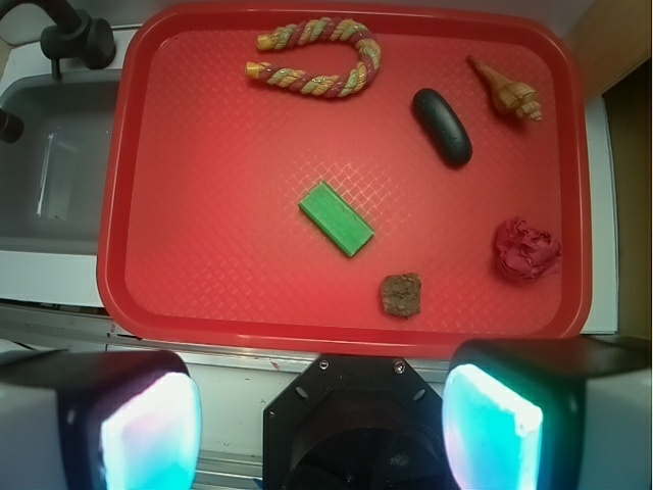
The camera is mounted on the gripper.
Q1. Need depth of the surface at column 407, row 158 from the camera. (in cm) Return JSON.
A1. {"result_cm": 28.9}

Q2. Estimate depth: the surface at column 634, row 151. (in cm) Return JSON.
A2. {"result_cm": 26.8}

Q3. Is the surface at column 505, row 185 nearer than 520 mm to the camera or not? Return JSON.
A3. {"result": true}

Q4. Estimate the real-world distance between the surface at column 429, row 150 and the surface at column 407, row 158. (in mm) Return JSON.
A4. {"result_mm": 21}

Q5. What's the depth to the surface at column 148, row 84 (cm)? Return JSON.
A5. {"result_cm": 30.0}

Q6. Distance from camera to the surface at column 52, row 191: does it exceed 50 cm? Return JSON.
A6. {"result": false}

